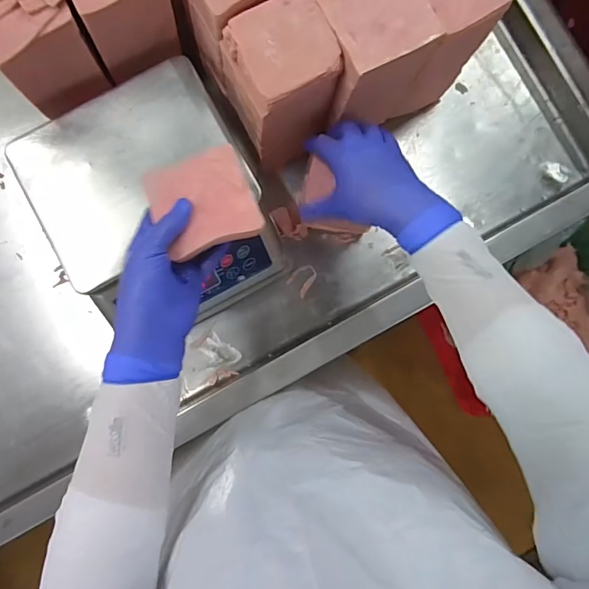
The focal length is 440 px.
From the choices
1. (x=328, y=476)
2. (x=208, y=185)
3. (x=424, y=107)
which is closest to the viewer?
(x=328, y=476)

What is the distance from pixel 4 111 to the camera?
1.947 feet

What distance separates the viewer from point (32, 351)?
537 mm

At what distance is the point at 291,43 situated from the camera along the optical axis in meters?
0.405

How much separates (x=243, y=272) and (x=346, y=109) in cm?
21.1

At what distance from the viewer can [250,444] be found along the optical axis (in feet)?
1.320

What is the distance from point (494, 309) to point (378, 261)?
0.250m

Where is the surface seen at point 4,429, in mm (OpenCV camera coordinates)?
(-378, 175, 524)

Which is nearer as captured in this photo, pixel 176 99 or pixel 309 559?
pixel 309 559

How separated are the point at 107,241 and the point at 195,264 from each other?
122 mm

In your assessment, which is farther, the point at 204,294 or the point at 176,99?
the point at 204,294

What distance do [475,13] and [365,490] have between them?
1.416 ft

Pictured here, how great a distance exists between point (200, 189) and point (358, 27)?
0.209 meters

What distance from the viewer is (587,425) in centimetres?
31.7

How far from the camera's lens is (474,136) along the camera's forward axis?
0.623m

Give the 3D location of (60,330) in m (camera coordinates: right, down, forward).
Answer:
(-0.317, 0.048, 0.553)

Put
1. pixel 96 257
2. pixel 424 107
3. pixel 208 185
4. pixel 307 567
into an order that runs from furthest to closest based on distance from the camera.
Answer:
1. pixel 424 107
2. pixel 96 257
3. pixel 208 185
4. pixel 307 567

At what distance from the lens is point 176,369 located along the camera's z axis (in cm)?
34.8

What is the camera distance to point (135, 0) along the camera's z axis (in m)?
0.407

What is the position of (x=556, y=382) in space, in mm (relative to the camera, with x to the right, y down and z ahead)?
(184, 63, 338)

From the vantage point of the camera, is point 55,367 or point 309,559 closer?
point 309,559

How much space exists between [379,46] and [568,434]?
1.144ft

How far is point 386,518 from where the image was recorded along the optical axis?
0.274m
